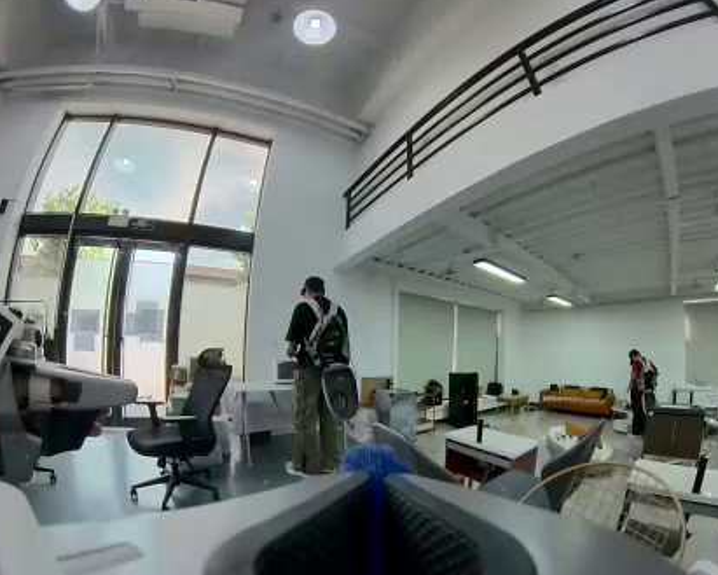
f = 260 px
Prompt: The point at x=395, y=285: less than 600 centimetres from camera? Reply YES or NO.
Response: YES.

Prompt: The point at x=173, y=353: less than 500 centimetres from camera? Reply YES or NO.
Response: YES.

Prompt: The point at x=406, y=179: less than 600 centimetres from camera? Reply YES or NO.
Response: YES.

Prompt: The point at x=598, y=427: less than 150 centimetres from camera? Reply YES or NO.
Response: YES.

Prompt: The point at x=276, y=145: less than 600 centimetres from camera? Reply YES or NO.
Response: YES.

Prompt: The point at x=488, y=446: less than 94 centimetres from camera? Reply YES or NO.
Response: NO.

